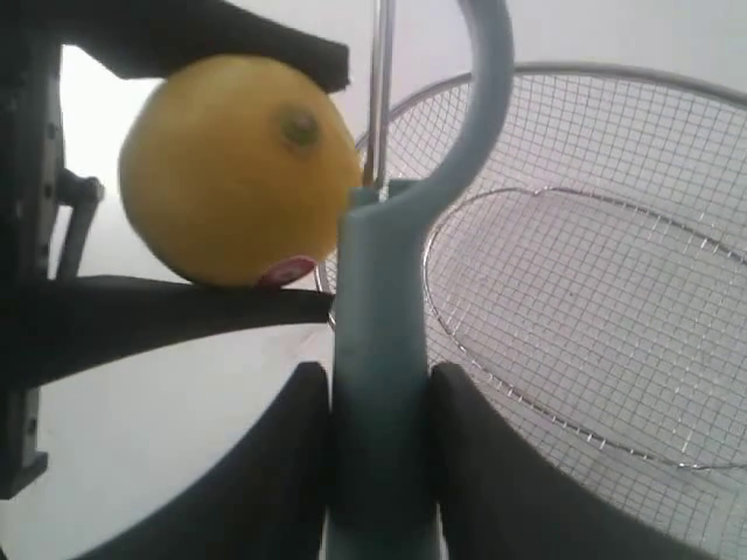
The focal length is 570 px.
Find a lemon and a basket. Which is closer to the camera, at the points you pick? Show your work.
Lemon: pixel (228, 169), depth ≈ 12.2 cm
Basket: pixel (584, 293), depth ≈ 33.0 cm
Depths: 12.2 < 33.0
Answer: lemon
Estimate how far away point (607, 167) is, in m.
0.344
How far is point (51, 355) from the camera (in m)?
0.136
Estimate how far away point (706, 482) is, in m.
0.274
